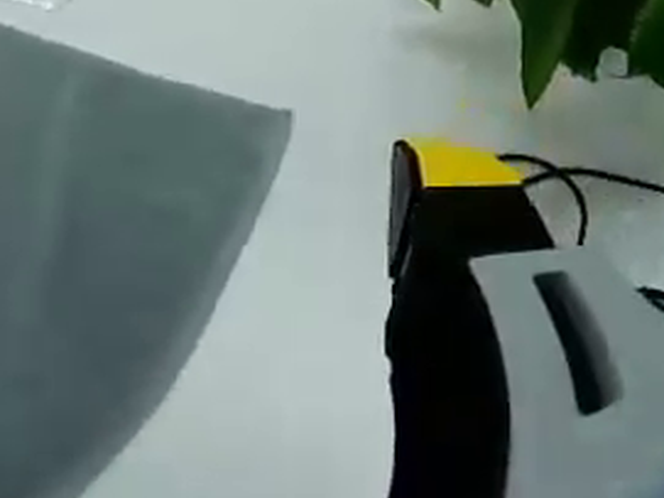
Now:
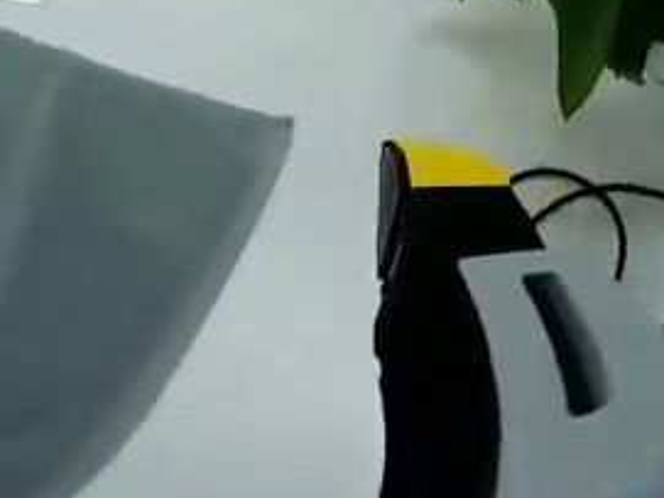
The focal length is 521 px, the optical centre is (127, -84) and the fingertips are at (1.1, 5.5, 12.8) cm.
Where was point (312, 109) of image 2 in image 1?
[310, 103]
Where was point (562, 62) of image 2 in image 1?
[524, 61]
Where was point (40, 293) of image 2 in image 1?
[77, 270]
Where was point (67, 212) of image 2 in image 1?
[97, 196]
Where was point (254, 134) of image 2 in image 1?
[259, 126]
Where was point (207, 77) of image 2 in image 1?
[214, 76]
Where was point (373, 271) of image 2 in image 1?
[384, 269]
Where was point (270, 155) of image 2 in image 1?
[273, 145]
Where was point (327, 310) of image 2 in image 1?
[330, 297]
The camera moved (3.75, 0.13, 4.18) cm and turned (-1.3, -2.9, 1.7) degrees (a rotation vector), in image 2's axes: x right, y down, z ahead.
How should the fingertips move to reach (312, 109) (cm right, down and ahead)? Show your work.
Match in image 1: (310, 103)
Lens distortion: too large to triangulate
Depth ≈ 32.3 cm
Right of the camera ≈ 12.6 cm
Down from the camera ≈ 13.2 cm
Offset = (right, down, depth) − fingertips = (12.6, 13.2, 32.3) − (1.1, 5.5, 12.8) = (11.5, 7.7, 19.5) cm
Between the fingers? no
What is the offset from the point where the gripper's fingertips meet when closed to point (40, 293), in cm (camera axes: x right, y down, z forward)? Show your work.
Match in image 1: (77, 270)
Lens distortion: too large to triangulate
Depth ≈ 21.9 cm
Right of the camera ≈ -4.6 cm
Down from the camera ≈ 19.9 cm
Offset = (right, down, depth) − fingertips = (-4.6, 19.9, 21.9) − (1.1, 5.5, 12.8) = (-5.7, 14.4, 9.1) cm
Between the fingers? no
